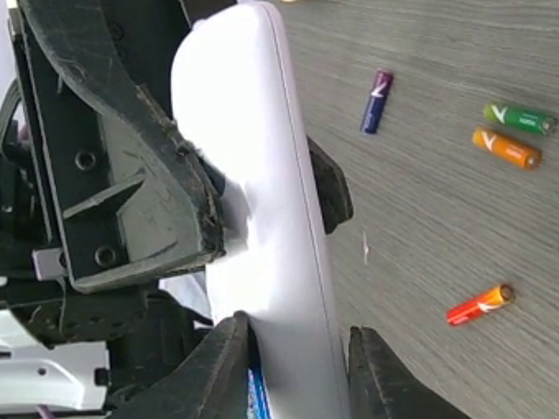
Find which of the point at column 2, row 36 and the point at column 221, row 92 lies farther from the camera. point at column 2, row 36
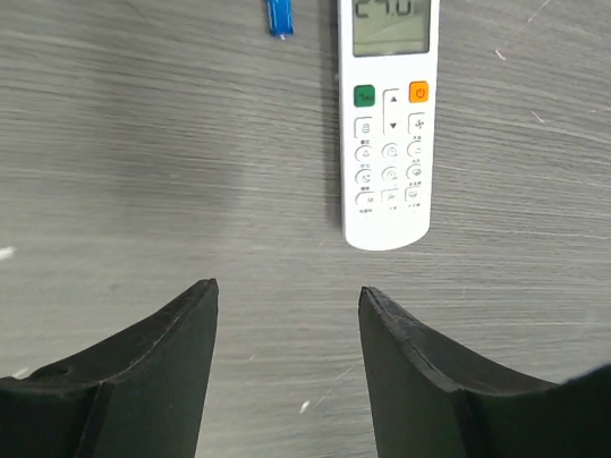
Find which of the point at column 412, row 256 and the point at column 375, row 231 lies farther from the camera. point at column 412, row 256
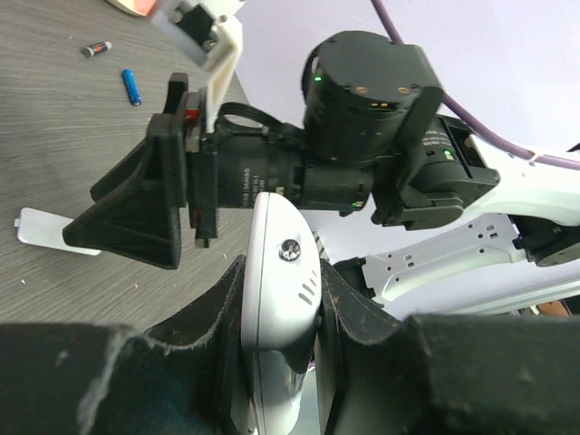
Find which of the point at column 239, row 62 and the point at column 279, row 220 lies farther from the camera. point at column 239, row 62
